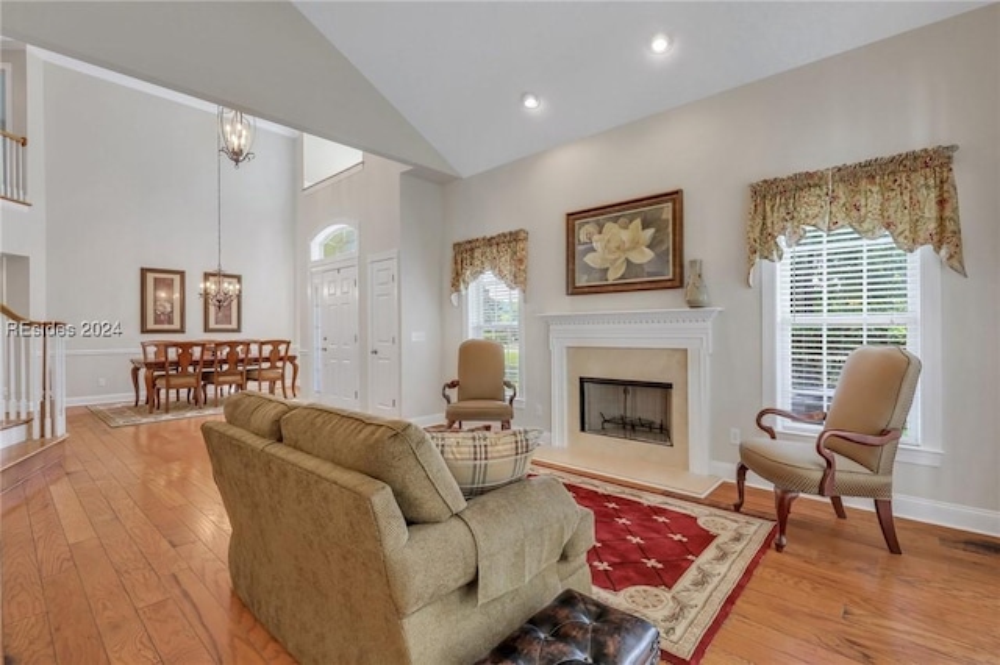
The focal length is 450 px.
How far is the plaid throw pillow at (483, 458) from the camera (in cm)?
151.9
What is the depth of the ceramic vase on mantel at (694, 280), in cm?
367.4
